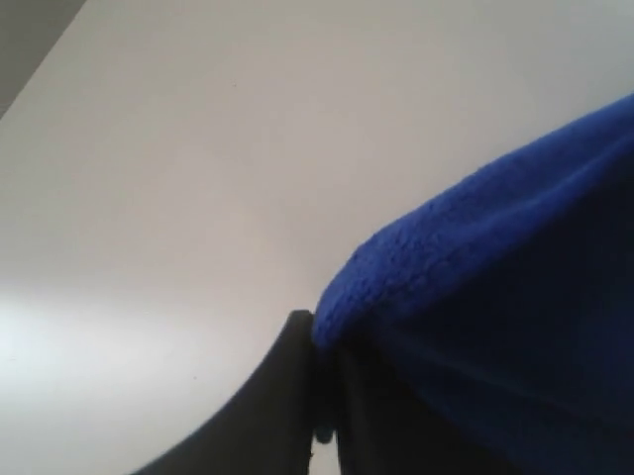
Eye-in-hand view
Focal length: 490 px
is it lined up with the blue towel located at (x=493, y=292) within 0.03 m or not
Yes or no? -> No
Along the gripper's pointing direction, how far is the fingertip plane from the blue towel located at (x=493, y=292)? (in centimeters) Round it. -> Close to 2 cm.
